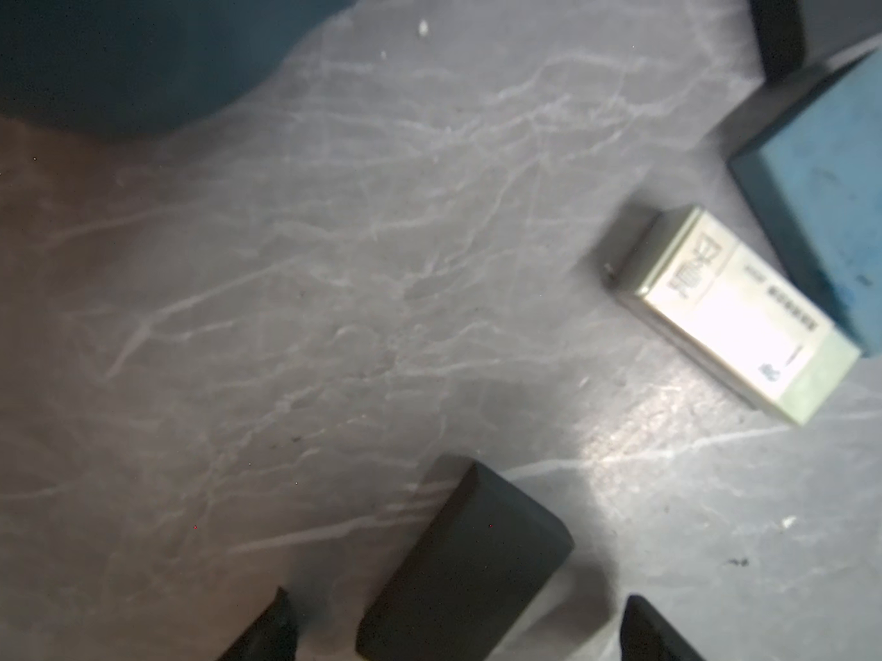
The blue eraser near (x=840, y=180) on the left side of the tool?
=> no
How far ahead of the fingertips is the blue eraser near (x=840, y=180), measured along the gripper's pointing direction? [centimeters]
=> 1.8cm
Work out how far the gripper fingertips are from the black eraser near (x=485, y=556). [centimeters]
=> 1.9cm
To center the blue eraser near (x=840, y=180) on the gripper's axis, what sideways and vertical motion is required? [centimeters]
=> right 6.5cm, up 8.3cm
